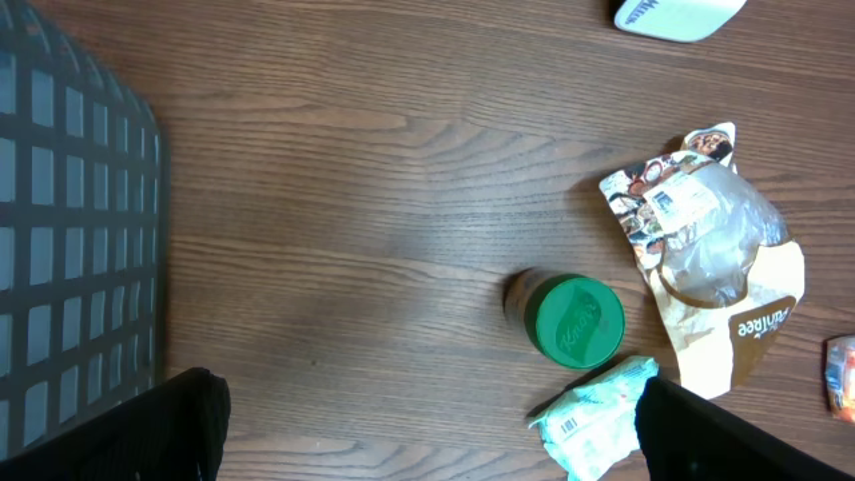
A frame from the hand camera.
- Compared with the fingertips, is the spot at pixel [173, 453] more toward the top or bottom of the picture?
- bottom
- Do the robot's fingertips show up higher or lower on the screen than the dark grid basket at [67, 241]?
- lower
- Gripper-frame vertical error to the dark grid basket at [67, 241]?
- down by 0.020 m
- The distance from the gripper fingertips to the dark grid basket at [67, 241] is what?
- 0.214 m
